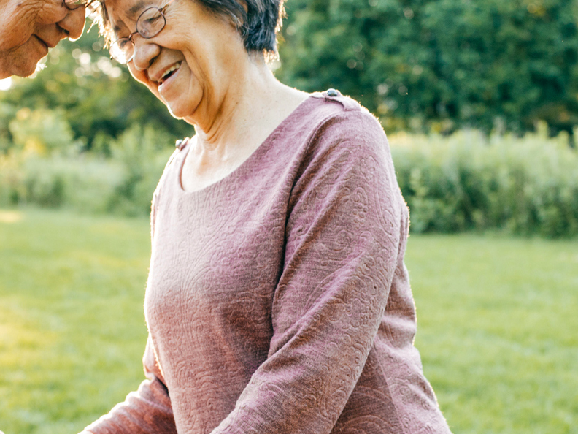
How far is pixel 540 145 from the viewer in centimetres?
1502

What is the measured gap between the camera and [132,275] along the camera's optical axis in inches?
381

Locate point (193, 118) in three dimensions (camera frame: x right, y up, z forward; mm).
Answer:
(-227, 232, 2068)

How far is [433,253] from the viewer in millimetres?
11609

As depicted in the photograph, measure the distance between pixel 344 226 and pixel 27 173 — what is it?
815 inches

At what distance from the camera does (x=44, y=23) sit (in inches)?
73.5

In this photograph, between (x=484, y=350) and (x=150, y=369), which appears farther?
(x=484, y=350)

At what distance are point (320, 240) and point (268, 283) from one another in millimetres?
153

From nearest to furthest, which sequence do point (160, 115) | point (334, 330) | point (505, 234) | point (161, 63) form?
1. point (334, 330)
2. point (161, 63)
3. point (505, 234)
4. point (160, 115)

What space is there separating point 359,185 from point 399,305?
301 mm

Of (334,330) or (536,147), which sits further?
(536,147)

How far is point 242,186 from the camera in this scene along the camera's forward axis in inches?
72.2

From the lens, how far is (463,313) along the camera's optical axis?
25.9 feet

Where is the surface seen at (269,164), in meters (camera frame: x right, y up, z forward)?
(-0.04, 0.11, 1.80)

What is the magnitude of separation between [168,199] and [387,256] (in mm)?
661

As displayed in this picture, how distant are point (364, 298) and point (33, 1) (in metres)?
0.91

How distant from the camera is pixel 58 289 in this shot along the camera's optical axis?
8836 millimetres

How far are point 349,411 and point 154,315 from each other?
49cm

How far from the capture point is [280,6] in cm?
205

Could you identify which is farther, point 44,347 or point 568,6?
point 568,6

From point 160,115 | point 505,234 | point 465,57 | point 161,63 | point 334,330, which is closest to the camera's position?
point 334,330

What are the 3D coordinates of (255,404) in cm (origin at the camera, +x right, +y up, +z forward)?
(-6, -34, 160)

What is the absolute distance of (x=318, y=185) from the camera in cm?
168
